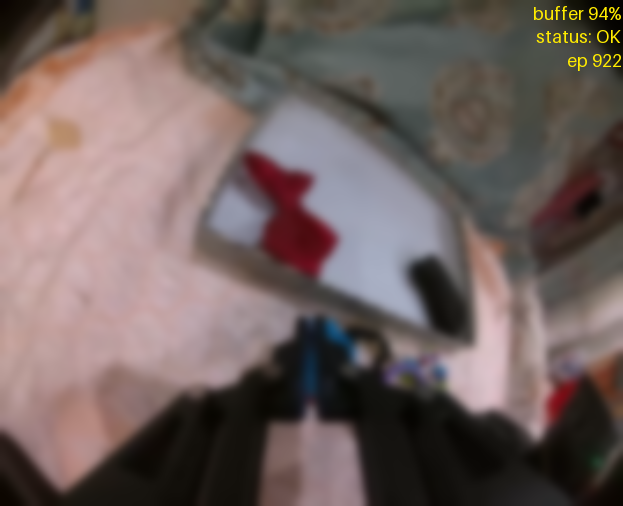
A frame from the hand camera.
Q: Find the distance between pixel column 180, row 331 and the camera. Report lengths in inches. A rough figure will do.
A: 5 inches
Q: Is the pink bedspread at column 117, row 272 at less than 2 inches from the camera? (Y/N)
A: N
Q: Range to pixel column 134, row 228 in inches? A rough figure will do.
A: 5 inches
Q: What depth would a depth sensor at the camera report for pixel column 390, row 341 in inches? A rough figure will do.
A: 8 inches
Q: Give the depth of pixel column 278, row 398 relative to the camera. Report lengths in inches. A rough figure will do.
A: 3 inches
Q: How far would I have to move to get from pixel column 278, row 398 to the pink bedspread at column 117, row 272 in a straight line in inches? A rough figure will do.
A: 5 inches
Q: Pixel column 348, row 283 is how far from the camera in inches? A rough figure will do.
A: 8 inches
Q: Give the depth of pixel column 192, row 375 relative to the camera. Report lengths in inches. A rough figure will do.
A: 5 inches
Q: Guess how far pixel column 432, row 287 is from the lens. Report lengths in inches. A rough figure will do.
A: 10 inches
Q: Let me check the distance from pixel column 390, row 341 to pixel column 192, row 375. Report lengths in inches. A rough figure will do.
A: 7 inches
